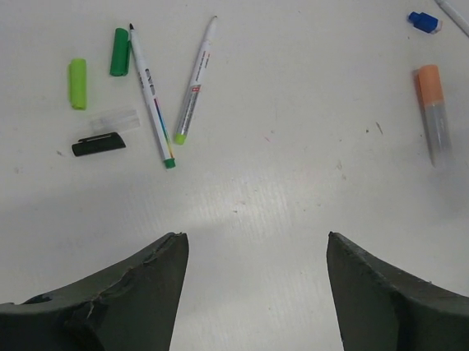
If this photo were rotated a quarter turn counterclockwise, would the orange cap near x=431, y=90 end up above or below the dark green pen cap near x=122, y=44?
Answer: above
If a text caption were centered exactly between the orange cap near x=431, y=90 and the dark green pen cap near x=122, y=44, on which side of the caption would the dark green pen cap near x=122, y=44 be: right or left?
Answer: left
